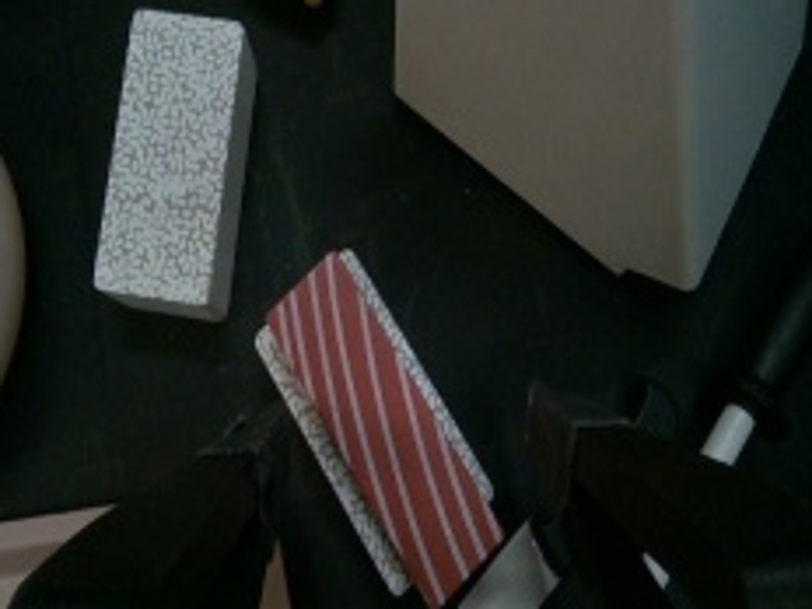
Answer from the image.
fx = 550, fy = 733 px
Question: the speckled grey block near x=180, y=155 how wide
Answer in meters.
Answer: 0.033

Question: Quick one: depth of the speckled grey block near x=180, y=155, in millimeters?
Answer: 145

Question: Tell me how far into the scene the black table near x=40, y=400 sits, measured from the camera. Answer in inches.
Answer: 5.9

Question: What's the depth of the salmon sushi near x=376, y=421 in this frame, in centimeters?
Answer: 12.6

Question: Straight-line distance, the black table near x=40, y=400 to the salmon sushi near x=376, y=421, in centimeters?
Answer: 9.6

